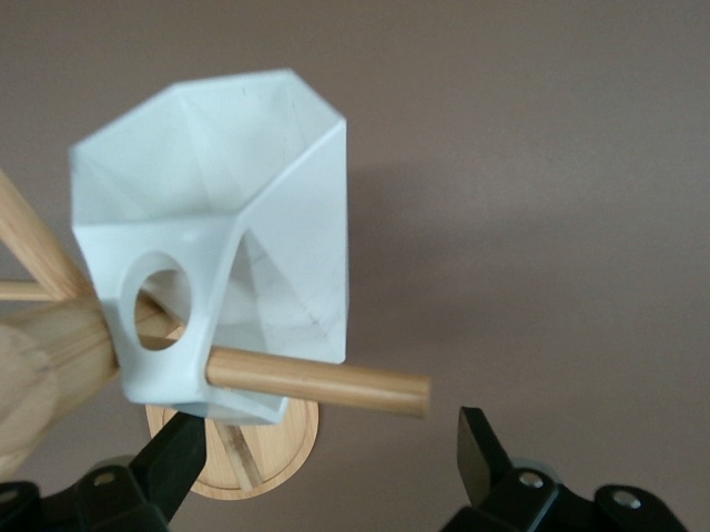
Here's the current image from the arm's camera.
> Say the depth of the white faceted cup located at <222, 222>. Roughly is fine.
104mm
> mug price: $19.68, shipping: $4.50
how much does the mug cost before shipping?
$19.68
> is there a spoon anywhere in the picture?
no, no spoon
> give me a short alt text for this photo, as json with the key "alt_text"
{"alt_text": "a white faceted mug hanging on a wooden mug tree, with black gripper fingers at the bottom edge"}
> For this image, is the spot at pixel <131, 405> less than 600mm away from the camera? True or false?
true
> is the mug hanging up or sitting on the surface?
it's hanging by its handle on a peg.
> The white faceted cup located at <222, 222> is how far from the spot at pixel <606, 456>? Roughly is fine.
486mm
